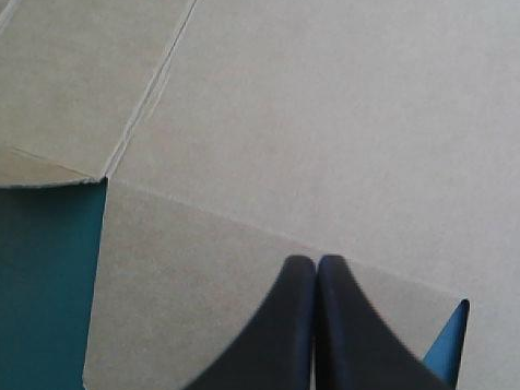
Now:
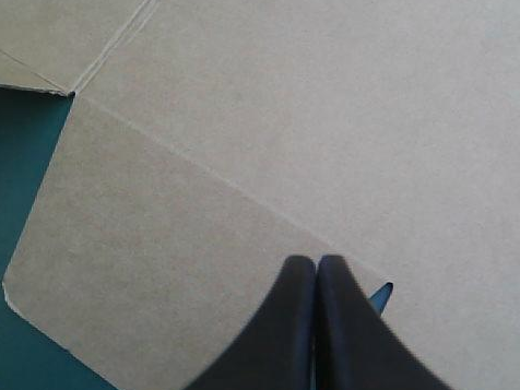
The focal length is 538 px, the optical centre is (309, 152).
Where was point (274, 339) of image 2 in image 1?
on the gripper
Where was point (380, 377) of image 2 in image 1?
on the gripper
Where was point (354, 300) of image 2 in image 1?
on the gripper
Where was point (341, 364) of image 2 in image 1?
on the gripper
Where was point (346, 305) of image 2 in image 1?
on the gripper
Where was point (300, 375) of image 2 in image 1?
on the gripper
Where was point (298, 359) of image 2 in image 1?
on the gripper
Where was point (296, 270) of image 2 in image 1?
on the gripper
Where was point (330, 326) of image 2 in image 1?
on the gripper
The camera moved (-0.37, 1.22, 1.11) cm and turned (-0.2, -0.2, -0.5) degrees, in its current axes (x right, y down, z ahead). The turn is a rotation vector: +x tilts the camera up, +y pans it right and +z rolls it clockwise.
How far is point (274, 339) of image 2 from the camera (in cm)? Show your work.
Same point in image 1: it moves with the camera, so can't triangulate
Depth ≈ 8.4 cm
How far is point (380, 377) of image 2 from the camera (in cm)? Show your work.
Same point in image 1: it moves with the camera, so can't triangulate
Depth ≈ 7.4 cm
